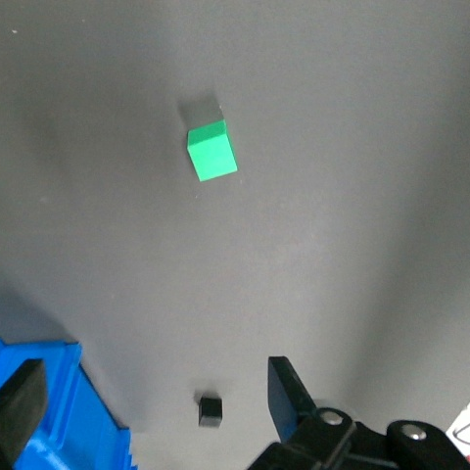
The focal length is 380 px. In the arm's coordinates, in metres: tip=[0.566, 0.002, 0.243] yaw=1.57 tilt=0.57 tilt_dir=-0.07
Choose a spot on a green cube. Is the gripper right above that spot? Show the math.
Green cube: pixel (211, 149)
Spot straight below the gripper: (179, 146)
Error right in the image ~ 0.028 m
Error up in the image ~ 0.011 m
Image right, in the arm's axes = (cos(yaw), sin(yaw)) = (cos(1.57), sin(1.57)) = (0.001, 1.000)
Image up, in the arm's axes = (-sin(yaw), cos(yaw)) = (-1.000, 0.001)
Move = error right * image right + error up * image up = 0.028 * (0.001, 1.000) + 0.011 * (-1.000, 0.001) = (-0.011, 0.028) m
Goal = tip + move = (0.566, 0.002) + (-0.011, 0.028) = (0.555, 0.030) m
Distance to move = sqrt((-0.011)**2 + 0.028**2) = 0.030 m
Lined up (within 0.02 m)? 0.030 >= 0.02, so no
